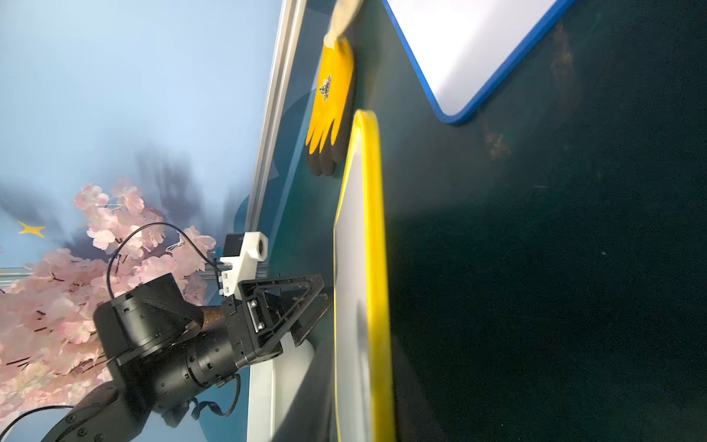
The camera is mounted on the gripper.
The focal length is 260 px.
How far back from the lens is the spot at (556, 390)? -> 5.0 in
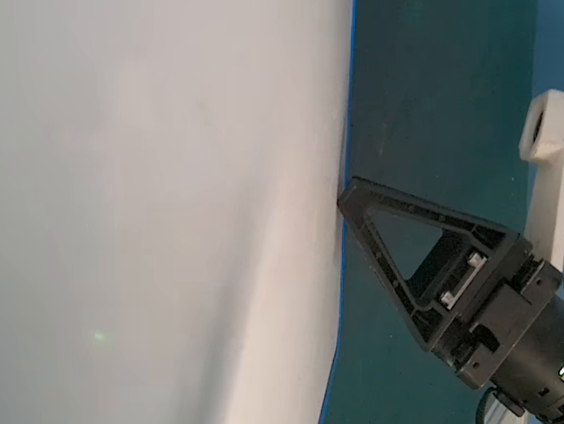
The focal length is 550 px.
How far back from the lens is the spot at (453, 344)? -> 9.9 in
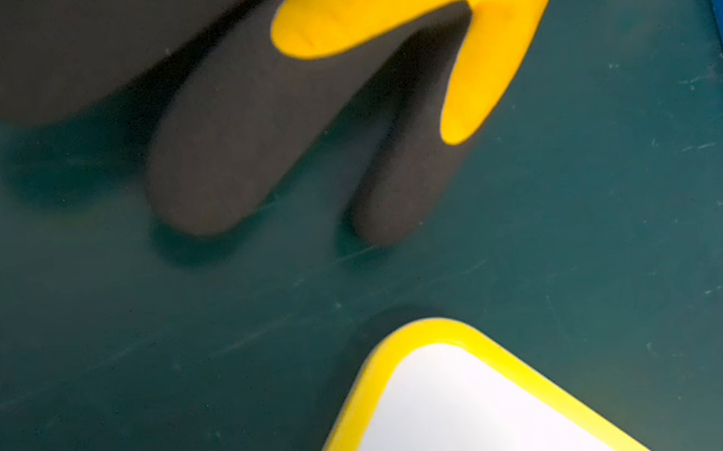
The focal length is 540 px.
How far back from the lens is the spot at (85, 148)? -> 4.6 in
